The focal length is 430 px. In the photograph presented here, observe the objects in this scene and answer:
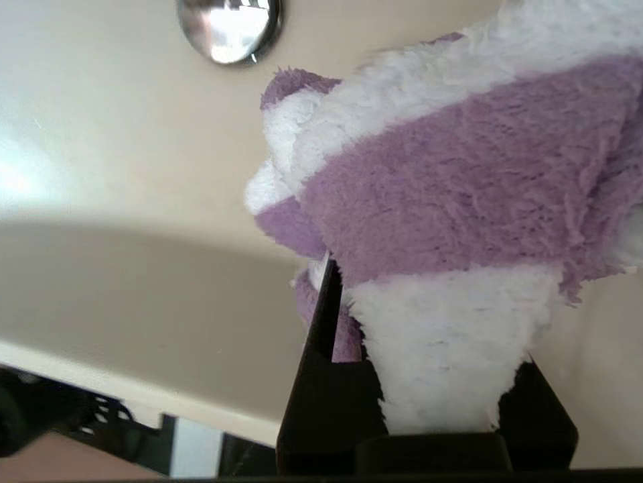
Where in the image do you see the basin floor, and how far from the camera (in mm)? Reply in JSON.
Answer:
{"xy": [65, 133], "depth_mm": 324}

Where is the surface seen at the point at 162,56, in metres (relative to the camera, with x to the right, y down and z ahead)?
(-0.105, -0.123, 0.298)

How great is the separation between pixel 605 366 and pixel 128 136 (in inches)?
12.87

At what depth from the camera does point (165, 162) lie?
31.1 cm

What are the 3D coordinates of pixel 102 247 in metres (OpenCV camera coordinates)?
(-0.151, 0.004, 0.314)

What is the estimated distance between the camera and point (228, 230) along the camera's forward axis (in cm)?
31.0

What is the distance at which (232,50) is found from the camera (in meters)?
0.266

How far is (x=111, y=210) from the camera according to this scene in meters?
0.330

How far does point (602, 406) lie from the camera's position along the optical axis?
19.7 centimetres

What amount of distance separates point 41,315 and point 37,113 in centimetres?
14.6

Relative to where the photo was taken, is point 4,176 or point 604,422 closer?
point 604,422

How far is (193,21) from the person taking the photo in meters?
0.272

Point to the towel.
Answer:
(467, 167)

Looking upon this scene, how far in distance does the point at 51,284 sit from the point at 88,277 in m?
0.022

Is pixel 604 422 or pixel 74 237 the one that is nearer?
pixel 604 422

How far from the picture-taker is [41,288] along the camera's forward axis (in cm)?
29.3

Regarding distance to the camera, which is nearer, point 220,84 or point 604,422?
point 604,422

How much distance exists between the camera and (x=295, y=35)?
0.255m

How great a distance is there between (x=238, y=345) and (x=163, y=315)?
55mm
